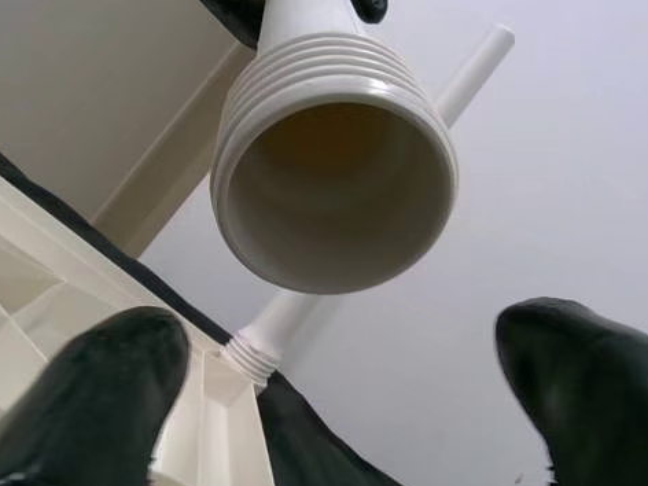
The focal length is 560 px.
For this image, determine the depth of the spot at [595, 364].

76 millimeters

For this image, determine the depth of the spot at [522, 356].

98 millimeters

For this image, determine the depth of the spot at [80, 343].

77 millimeters

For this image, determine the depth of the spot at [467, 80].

492 millimeters

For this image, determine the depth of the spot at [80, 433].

61 millimeters

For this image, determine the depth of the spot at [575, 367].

81 millimeters

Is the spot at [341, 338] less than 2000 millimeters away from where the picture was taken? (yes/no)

Yes

